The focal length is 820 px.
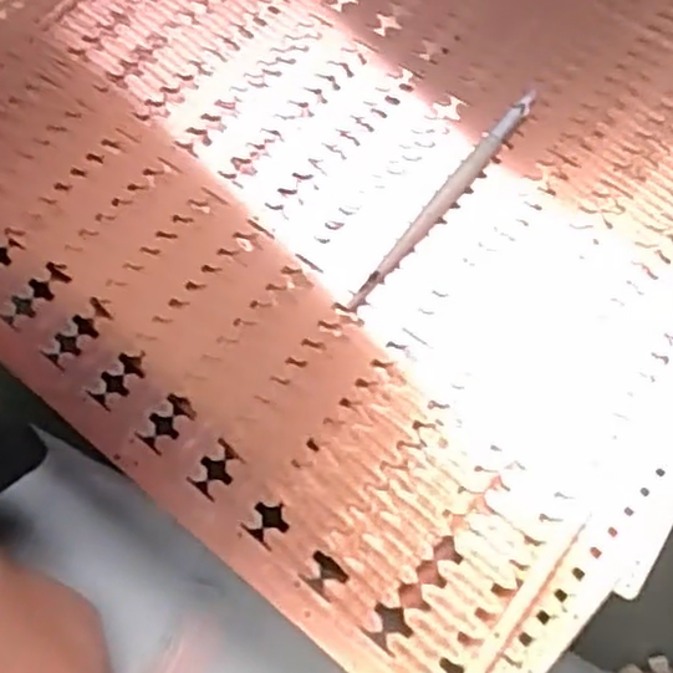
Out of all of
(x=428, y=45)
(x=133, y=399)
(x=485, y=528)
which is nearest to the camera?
(x=485, y=528)

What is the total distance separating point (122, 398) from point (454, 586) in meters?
0.17

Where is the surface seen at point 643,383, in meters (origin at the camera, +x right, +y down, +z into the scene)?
(0.135, 0.021, 0.351)

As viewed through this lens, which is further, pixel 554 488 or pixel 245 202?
pixel 245 202

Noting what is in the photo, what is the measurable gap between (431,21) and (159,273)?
0.20 metres

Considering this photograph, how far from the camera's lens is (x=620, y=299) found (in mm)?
367

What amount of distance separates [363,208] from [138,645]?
23.7cm

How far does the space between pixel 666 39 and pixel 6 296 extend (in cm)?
36.3

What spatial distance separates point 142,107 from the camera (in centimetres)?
45.2

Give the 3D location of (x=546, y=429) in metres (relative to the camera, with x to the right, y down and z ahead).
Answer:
(0.091, 0.040, 0.352)

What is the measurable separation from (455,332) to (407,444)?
2.19 inches

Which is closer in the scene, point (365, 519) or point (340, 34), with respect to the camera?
point (365, 519)

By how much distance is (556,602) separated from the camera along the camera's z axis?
33.6cm

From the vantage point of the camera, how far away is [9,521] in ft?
1.51

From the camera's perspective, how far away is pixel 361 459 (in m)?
0.36

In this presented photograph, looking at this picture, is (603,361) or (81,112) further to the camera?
(81,112)

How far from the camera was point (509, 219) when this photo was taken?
39.4cm

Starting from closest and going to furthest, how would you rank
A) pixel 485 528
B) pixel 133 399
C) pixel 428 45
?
pixel 485 528 → pixel 133 399 → pixel 428 45

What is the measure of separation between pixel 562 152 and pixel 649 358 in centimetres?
11.6

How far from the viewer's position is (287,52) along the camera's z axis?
45.2 cm

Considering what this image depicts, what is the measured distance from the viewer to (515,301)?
0.38m

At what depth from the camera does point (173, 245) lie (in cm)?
41.9

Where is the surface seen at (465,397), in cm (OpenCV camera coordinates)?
(5.8, 2.7, 36.6)
